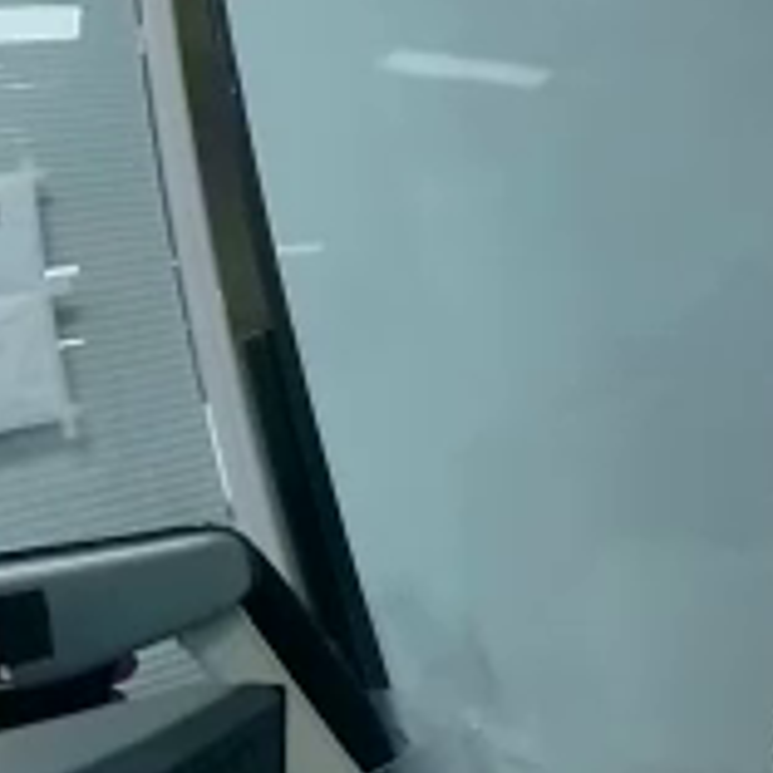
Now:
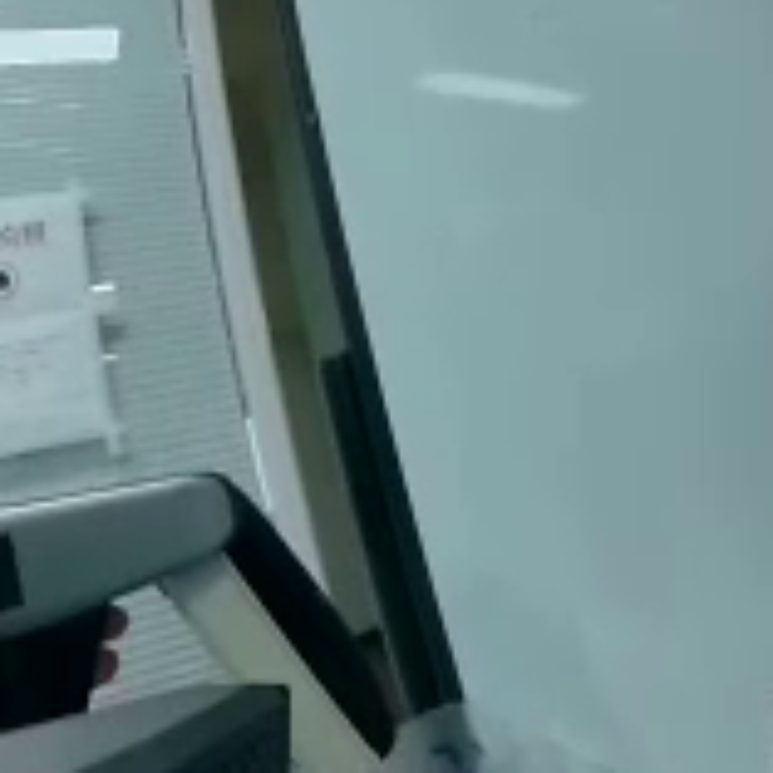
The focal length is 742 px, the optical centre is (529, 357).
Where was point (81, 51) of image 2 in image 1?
[40, 30]
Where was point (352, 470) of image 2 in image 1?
[274, 447]
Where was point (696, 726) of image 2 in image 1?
[607, 717]
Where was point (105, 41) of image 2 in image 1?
[65, 20]
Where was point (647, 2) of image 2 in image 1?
out of view
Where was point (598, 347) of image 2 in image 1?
[503, 324]
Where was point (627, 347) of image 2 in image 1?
[531, 324]
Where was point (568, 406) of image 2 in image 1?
[476, 386]
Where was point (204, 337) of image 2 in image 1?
[161, 319]
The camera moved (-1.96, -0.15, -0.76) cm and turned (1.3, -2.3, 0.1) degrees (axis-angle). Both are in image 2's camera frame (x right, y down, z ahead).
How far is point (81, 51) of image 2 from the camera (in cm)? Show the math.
In image 1: (40, 30)
Lens distortion: too large to triangulate
Depth by eye: about 126.3 cm
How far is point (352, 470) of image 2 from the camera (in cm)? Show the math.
In image 1: (274, 447)
Lens distortion: too large to triangulate
Depth by eye: about 35.0 cm
